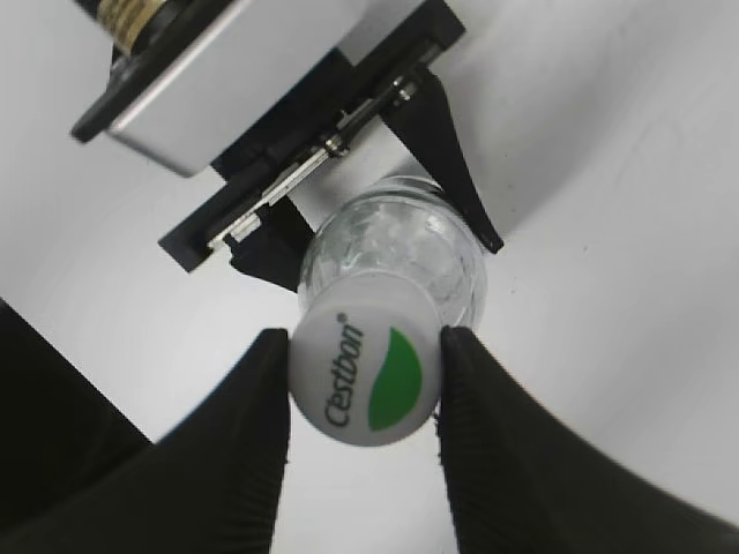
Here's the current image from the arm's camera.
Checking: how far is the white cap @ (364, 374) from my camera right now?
3.9 inches.

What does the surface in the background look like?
It is a plain, smooth, whitish-grey surface.

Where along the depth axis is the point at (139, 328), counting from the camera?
12.5 inches.

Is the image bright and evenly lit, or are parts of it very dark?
The pale surface is well lit, but the lower part of the image has very dark areas.

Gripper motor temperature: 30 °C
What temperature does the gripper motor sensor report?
The gripper motor sensor reports 30 °C.

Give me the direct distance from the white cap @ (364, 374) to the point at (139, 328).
10.0 inches.

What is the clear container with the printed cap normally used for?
Holding drinking water

